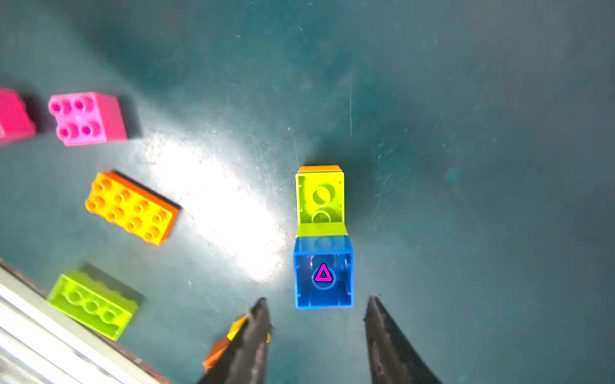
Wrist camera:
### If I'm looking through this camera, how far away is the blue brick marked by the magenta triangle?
It's roughly 0.126 m from the lens.

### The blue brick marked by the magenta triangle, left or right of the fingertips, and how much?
Close to 0.004 m to the right.

